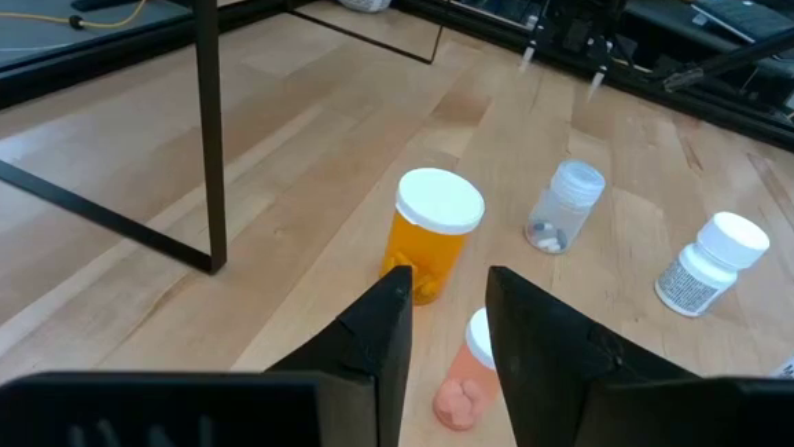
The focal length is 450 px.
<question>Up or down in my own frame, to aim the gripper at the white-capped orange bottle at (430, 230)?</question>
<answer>Down</answer>
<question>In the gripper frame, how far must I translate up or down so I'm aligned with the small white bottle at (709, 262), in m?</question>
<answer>Down by 0.07 m</answer>
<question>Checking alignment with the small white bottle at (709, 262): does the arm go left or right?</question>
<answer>Right</answer>
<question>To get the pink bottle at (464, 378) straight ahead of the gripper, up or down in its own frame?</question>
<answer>Down</answer>
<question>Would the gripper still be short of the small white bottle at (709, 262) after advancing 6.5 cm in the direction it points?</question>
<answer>Yes</answer>
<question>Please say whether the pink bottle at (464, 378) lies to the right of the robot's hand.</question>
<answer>Yes</answer>
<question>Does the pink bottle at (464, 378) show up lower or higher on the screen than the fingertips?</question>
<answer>Lower</answer>
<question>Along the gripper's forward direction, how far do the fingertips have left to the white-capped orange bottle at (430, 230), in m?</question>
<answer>0.10 m</answer>
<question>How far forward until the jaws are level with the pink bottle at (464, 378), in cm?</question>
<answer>6 cm</answer>
